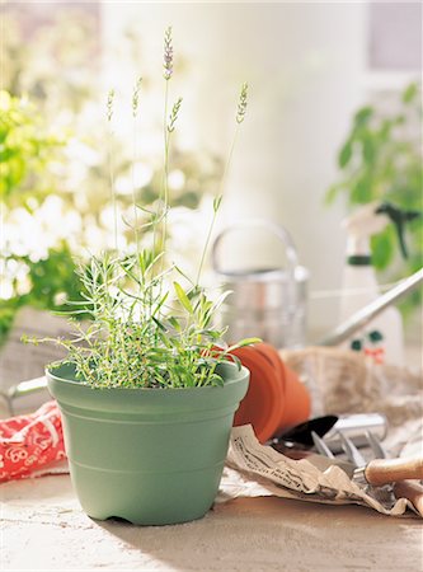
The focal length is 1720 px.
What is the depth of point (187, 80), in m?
2.98
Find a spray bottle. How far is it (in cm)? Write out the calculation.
Pixel: (367, 285)
Edges: (370, 204), (375, 362)
Size in the image = √((375 - 370)² + (362 - 204)²) = 158 px
Actual size ≈ 22.6 cm
Distance = focal length × actual size / size in the image = 1720 × 22.6 / 158 = 246.0 cm
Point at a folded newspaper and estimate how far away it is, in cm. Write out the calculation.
Pixel: (296, 478)
Edges: (228, 460), (413, 509)
Size in the image = √((413 - 228)² + (509 - 460)²) = 191 px
Actual size ≈ 20.5 cm
Distance = focal length × actual size / size in the image = 1720 × 20.5 / 191 = 184.6 cm
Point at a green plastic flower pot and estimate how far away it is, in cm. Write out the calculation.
Pixel: (147, 445)
Edges: (66, 445), (226, 445)
Size in the image = 226 - 66 = 160 px
Actual size ≈ 16.3 cm
Distance = focal length × actual size / size in the image = 1720 × 16.3 / 160 = 175.2 cm
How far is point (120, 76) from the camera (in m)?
3.17
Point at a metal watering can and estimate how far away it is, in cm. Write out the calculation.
Pixel: (264, 292)
Edges: (245, 220), (278, 347)
Size in the image = √((278 - 245)² + (347 - 220)²) = 131 px
Actual size ≈ 19.2 cm
Distance = focal length × actual size / size in the image = 1720 × 19.2 / 131 = 252.1 cm
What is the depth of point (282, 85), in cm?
291.3
